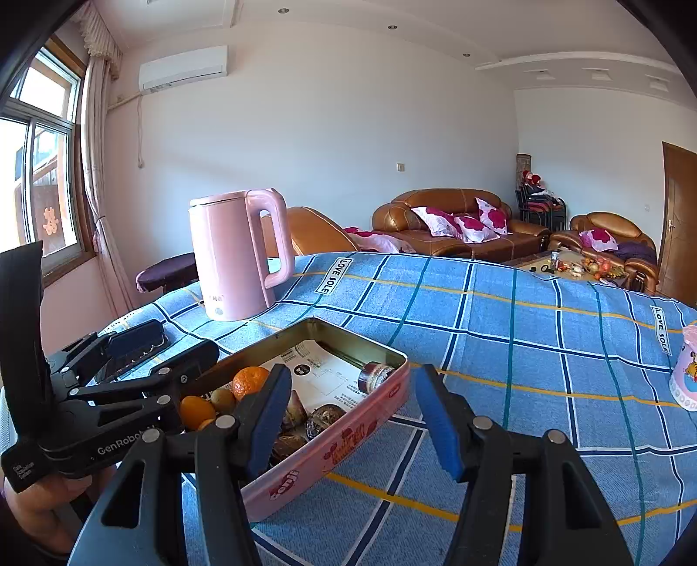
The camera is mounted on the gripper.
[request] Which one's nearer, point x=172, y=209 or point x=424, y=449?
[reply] point x=424, y=449
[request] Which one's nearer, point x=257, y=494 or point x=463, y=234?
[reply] point x=257, y=494
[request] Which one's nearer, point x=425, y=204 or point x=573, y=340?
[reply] point x=573, y=340
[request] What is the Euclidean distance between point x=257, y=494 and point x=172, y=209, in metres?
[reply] 2.31 meters
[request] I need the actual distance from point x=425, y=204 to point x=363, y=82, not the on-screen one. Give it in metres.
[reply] 1.44 meters
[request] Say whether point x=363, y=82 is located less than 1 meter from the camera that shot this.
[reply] no
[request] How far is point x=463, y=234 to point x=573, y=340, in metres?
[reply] 2.19 meters
